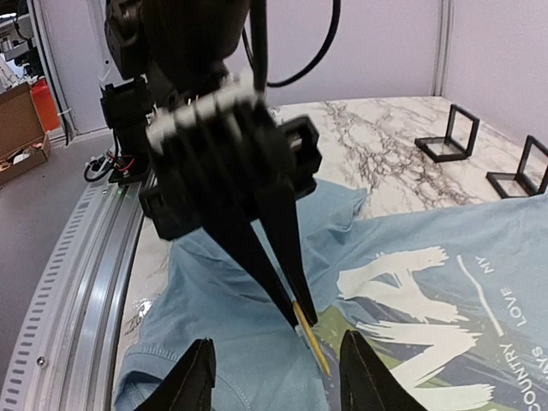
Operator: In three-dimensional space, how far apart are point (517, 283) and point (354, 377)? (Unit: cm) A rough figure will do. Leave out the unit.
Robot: 27
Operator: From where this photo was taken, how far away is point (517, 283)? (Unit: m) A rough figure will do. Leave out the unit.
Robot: 0.22
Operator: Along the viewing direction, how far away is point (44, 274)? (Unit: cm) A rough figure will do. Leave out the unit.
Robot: 28
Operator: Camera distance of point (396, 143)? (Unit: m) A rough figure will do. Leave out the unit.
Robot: 0.47
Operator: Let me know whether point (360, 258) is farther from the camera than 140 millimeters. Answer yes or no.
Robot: Yes.
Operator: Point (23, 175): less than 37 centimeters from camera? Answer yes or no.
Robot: No.
